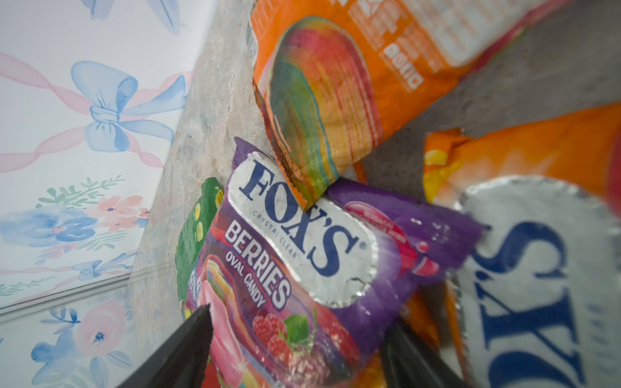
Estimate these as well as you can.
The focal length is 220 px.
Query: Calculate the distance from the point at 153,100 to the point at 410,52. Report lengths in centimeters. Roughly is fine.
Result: 35 centimeters
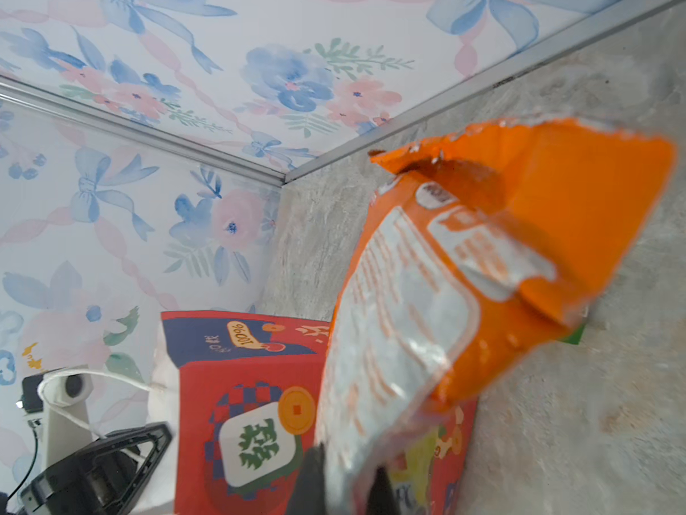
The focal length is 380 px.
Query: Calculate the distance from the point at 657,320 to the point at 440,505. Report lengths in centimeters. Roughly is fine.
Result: 21 centimeters
